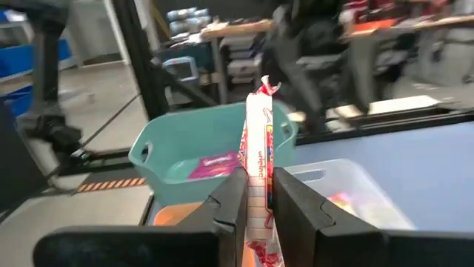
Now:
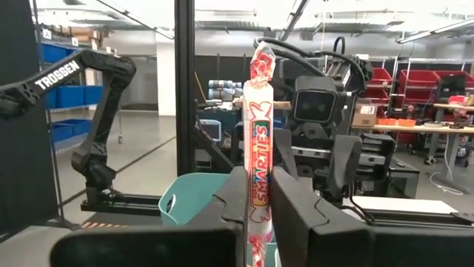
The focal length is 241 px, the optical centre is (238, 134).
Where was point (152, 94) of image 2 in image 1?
[112, 42]
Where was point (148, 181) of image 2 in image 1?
[133, 134]
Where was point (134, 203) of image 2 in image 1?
[111, 159]
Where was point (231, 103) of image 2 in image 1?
[199, 35]
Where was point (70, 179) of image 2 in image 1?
hidden
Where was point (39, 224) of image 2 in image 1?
[35, 195]
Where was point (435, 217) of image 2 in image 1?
[418, 113]
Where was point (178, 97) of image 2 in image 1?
[123, 28]
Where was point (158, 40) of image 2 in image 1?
out of view
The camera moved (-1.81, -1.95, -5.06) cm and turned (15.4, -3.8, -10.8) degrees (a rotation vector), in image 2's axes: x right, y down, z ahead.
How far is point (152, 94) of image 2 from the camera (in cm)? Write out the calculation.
Match in image 1: (112, 42)
Lens distortion: small
Corrected for the turn = (112, 42) rotated by (-15.4, 3.8, 10.8) degrees = (151, 94)
Shift in x = 151 - 152 = -1 px, too small to triangulate
Depth ≈ 531.9 cm
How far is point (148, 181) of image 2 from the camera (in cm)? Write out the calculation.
Match in image 1: (133, 134)
Lens distortion: small
Corrected for the turn = (133, 134) rotated by (-15.4, 3.8, 10.8) degrees = (145, 181)
Shift in x = 145 - 148 = -3 px, too small to triangulate
Depth ≈ 277.3 cm
